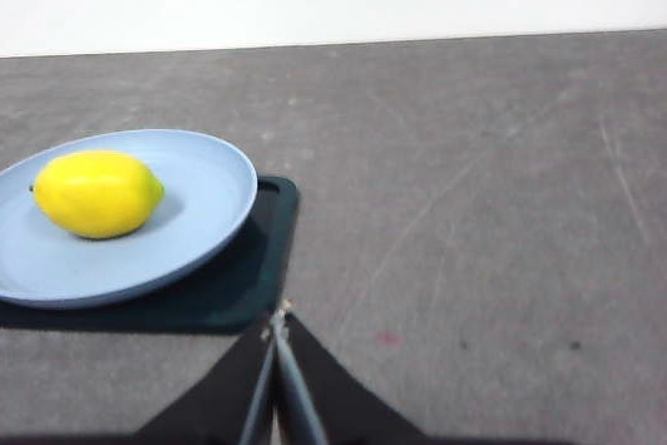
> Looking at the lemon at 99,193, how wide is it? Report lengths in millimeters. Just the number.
78
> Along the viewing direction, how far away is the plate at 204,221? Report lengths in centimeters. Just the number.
37.5
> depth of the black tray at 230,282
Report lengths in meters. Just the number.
0.328
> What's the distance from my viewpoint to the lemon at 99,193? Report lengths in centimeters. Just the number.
34.3
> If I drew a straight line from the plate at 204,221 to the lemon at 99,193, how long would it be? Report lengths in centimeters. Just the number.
7.0
